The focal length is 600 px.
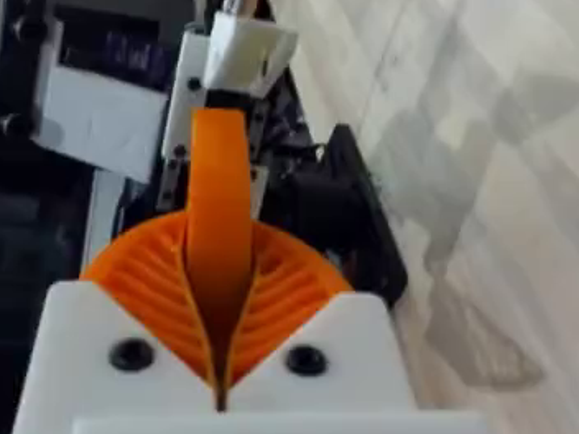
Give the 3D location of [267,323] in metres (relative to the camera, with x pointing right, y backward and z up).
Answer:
(-0.006, -0.159, -0.028)

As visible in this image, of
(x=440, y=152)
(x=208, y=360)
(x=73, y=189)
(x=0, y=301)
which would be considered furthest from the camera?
(x=73, y=189)

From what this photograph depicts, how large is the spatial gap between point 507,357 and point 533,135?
122mm

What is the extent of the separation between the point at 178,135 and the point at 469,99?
195 millimetres

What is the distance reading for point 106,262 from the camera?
0.540 ft

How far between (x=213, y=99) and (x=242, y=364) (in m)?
0.215

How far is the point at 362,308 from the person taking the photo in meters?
0.158

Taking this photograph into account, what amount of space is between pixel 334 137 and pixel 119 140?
10.61 inches

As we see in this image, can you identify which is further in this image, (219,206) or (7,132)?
(7,132)

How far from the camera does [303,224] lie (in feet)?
1.605

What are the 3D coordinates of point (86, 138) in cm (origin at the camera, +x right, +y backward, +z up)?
(-13.0, -37.0, 5.0)

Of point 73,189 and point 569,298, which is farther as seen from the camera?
point 73,189

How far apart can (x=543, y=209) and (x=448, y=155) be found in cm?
10.0

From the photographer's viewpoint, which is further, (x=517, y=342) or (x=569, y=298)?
(x=517, y=342)

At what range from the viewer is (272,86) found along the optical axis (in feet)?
1.037

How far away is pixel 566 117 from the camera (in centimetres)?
32.8

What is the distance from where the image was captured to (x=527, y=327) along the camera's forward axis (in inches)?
13.26

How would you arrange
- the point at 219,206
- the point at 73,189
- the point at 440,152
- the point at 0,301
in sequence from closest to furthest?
the point at 219,206, the point at 440,152, the point at 0,301, the point at 73,189

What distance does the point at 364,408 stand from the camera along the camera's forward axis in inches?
5.04

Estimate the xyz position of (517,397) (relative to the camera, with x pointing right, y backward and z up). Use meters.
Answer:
(0.117, -0.339, -0.094)

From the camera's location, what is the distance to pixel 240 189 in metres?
0.175

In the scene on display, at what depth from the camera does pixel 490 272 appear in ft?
1.210

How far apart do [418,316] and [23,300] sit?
9.665 feet
